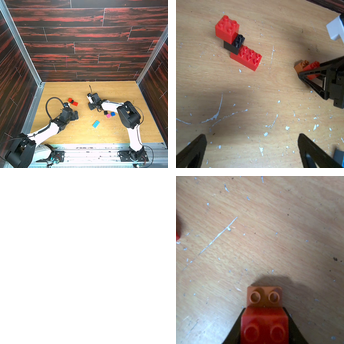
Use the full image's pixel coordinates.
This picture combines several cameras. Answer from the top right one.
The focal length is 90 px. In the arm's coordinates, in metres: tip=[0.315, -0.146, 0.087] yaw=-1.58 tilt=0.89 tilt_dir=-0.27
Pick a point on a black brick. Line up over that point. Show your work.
Black brick: at (235, 43)
Going straight down, the gripper lands at: (236, 132)
Gap right in the image ≈ -0.016 m
Gap up in the image ≈ 0.145 m
Image right, in the arm's axes = (cos(yaw), sin(yaw)) = (cos(-1.58), sin(-1.58)) = (-0.009, -1.000)
Image up, in the arm's axes = (-sin(yaw), cos(yaw)) = (1.000, -0.009)
Move = gap right × image right + gap up × image up = -0.016 × (-0.009, -1.000) + 0.145 × (1.000, -0.009) = (0.145, 0.015) m
New position = tip + move = (0.315, -0.146) + (0.145, 0.015) = (0.460, -0.131) m
Length of the move = √(0.145² + 0.015²) = 0.146 m
Already lined up (within 0.02 m)? 0.146 ≥ 0.02, so no
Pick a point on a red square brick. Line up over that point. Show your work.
Red square brick: at (226, 27)
Going straight down, the gripper lands at: (236, 132)
Gap right in the image ≈ -0.035 m
Gap up in the image ≈ 0.159 m
Image right, in the arm's axes = (cos(yaw), sin(yaw)) = (cos(-1.58), sin(-1.58)) = (-0.009, -1.000)
Image up, in the arm's axes = (-sin(yaw), cos(yaw)) = (1.000, -0.009)
Move = gap right × image right + gap up × image up = -0.035 × (-0.009, -1.000) + 0.159 × (1.000, -0.009) = (0.159, 0.034) m
New position = tip + move = (0.315, -0.146) + (0.159, 0.034) = (0.474, -0.112) m
Length of the move = √(0.159² + 0.034²) = 0.163 m
Already lined up (within 0.02 m)? 0.163 ≥ 0.02, so no
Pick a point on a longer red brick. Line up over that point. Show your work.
Longer red brick: at (247, 59)
Going straight down, the gripper lands at: (236, 132)
Gap right in the image ≈ 0.014 m
Gap up in the image ≈ 0.131 m
Image right, in the arm's axes = (cos(yaw), sin(yaw)) = (cos(-1.58), sin(-1.58)) = (-0.009, -1.000)
Image up, in the arm's axes = (-sin(yaw), cos(yaw)) = (1.000, -0.009)
Move = gap right × image right + gap up × image up = 0.014 × (-0.009, -1.000) + 0.131 × (1.000, -0.009) = (0.131, -0.015) m
New position = tip + move = (0.315, -0.146) + (0.131, -0.015) = (0.446, -0.161) m
Length of the move = √(0.131² + (-0.015)²) = 0.132 m
Already lined up (within 0.02 m)? 0.132 ≥ 0.02, so no
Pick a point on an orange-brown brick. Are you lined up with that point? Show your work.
Orange-brown brick: at (299, 66)
Going straight down, the gripper lands at: (236, 132)
Gap right in the image ≈ 0.149 m
Gap up in the image ≈ 0.140 m
Image right, in the arm's axes = (cos(yaw), sin(yaw)) = (cos(-1.58), sin(-1.58)) = (-0.009, -1.000)
Image up, in the arm's axes = (-sin(yaw), cos(yaw)) = (1.000, -0.009)
Move = gap right × image right + gap up × image up = 0.149 × (-0.009, -1.000) + 0.140 × (1.000, -0.009) = (0.139, -0.150) m
New position = tip + move = (0.315, -0.146) + (0.139, -0.150) = (0.454, -0.296) m
Length of the move = √(0.139² + (-0.150)²) = 0.205 m
Lined up (within 0.02 m)? 0.205 ≥ 0.02, so no
